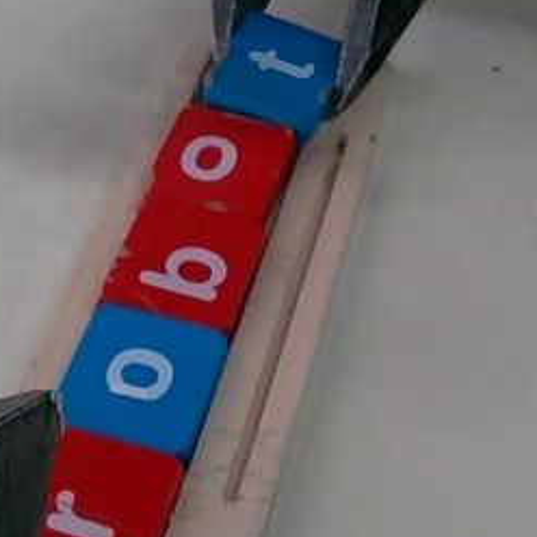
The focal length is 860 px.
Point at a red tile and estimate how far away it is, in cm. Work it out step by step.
Position in the image: (185, 267)
Edges: (124, 246), (251, 280)
Apparent size = √((251 − 124)² + (280 − 246)²) = 131 px
True size ≈ 3.1 cm
Depth = focal length × true size ÷ apparent size = 860 × 3.1 ÷ 131 = 20.4 cm
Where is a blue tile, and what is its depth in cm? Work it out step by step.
Position in the image: (141, 377)
Edges: (74, 358), (211, 398)
Apparent size = √((211 − 74)² + (398 − 358)²) = 143 px
True size ≈ 3.1 cm
Depth = focal length × true size ÷ apparent size = 860 × 3.1 ÷ 143 = 18.6 cm
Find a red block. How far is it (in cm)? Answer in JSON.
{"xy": [113, 490], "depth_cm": 16.9}
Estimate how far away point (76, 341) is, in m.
0.195
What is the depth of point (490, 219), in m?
0.215
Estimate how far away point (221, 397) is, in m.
0.184
